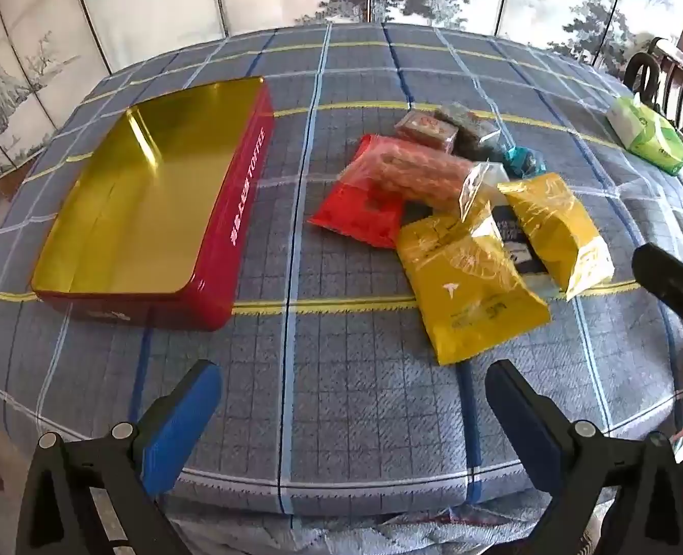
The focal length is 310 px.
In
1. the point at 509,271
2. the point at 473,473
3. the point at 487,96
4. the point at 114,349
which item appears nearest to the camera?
the point at 473,473

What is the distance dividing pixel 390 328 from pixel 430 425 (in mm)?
62

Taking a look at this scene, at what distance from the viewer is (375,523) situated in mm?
149

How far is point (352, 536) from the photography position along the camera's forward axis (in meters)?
0.147

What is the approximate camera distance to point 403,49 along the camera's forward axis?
38.7 centimetres

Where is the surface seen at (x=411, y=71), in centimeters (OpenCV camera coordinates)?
(9.0, -27.1, 34.3)

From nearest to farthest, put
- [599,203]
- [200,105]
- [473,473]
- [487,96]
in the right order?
[473,473] → [599,203] → [200,105] → [487,96]

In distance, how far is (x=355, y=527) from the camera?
0.491ft

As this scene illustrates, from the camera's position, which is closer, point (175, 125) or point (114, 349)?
point (114, 349)

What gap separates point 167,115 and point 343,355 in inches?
12.60

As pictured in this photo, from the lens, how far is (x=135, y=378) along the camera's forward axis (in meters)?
0.172

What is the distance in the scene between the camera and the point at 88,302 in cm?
15.7

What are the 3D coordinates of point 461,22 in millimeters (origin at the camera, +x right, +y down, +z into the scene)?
(414, -899, 774)

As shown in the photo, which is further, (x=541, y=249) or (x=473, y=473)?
(x=541, y=249)

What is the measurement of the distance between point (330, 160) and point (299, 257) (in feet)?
0.325

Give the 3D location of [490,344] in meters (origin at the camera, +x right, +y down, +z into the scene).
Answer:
(0.085, 0.039, 0.163)

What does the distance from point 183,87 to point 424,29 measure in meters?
0.446

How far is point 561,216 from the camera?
17.0 centimetres

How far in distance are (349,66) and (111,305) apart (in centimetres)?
38.9

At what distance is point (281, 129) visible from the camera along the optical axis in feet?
0.933

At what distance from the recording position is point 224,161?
269 millimetres

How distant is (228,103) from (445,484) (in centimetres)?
37.0

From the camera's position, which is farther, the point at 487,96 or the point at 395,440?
the point at 487,96
